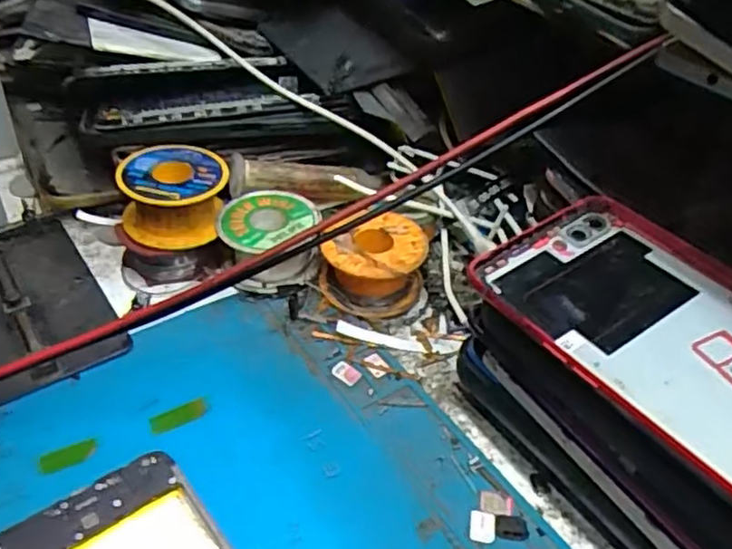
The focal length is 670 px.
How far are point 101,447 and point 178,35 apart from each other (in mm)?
269

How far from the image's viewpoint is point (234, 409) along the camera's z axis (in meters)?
0.291

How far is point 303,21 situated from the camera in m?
0.439

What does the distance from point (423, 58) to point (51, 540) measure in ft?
1.040

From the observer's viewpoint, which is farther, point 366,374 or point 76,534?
point 366,374

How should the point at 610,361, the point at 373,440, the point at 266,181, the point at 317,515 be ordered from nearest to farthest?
the point at 610,361, the point at 317,515, the point at 373,440, the point at 266,181

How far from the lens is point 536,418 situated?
26.7 cm

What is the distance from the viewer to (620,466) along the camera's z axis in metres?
0.234

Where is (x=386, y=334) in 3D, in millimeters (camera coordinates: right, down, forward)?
(10, 30, 334)

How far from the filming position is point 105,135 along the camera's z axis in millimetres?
368

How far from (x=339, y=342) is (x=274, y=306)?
0.042 meters

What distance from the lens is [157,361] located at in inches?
12.23

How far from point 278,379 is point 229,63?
0.655 ft

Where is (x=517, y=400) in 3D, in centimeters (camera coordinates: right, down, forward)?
(6.0, 5.0, 27.3)

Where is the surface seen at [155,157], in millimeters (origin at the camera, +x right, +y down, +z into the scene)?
(-110, -61, 345)

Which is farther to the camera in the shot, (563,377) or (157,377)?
(157,377)

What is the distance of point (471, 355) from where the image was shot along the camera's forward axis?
0.290 meters

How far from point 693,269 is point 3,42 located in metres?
0.483

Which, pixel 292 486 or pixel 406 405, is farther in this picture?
pixel 406 405

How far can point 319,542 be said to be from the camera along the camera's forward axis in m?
0.252

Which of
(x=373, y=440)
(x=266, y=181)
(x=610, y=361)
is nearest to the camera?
(x=610, y=361)

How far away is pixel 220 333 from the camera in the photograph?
12.77 inches

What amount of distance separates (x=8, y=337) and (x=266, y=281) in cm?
12.8
